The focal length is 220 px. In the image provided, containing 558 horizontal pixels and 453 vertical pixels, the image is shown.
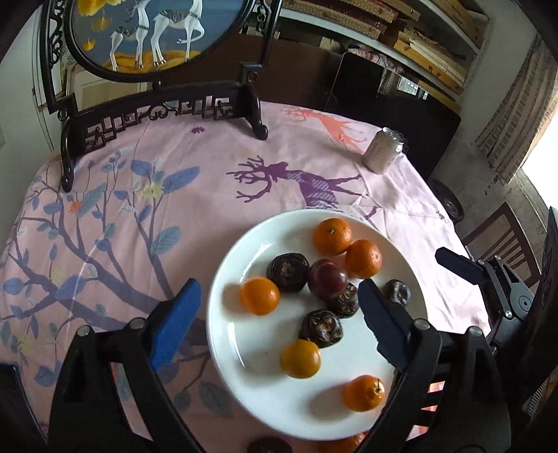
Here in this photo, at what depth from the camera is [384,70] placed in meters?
0.778

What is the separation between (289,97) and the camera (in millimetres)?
941

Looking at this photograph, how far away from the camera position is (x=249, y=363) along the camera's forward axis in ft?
0.521

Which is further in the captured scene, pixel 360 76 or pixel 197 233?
pixel 360 76

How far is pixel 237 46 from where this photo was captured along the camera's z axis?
28.41 inches

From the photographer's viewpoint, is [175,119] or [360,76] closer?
[175,119]

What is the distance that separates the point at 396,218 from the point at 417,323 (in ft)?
0.996

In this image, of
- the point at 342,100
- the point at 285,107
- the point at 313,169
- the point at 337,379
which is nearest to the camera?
the point at 337,379

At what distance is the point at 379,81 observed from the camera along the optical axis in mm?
826

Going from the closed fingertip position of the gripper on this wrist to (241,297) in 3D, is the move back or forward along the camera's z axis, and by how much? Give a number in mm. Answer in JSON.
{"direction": "forward", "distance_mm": 49}

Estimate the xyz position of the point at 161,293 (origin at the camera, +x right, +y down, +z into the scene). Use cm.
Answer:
(-11.9, 7.3, 18.4)

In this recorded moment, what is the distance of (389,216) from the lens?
1.079 ft

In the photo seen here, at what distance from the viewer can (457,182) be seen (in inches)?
44.05

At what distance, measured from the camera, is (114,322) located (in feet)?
0.488

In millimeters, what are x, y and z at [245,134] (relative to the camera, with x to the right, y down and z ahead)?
(-64, -165, 380)

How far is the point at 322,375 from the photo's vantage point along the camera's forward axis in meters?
0.167

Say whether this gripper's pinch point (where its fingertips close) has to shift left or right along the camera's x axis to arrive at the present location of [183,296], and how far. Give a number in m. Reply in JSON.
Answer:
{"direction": "left", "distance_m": 0.047}

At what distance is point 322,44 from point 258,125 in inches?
34.18

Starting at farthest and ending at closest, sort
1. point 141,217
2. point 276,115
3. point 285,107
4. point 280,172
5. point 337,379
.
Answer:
point 285,107 → point 276,115 → point 280,172 → point 141,217 → point 337,379

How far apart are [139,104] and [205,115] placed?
0.445ft

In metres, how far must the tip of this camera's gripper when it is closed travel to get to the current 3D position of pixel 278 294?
0.062

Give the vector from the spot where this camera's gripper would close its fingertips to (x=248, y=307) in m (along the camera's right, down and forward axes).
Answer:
(-0.026, 0.041, 0.047)

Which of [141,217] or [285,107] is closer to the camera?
[141,217]

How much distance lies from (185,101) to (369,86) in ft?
3.113

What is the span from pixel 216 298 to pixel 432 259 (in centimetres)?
35.2

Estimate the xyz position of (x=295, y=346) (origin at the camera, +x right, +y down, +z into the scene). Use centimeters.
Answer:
(1.4, 10.4, 15.5)
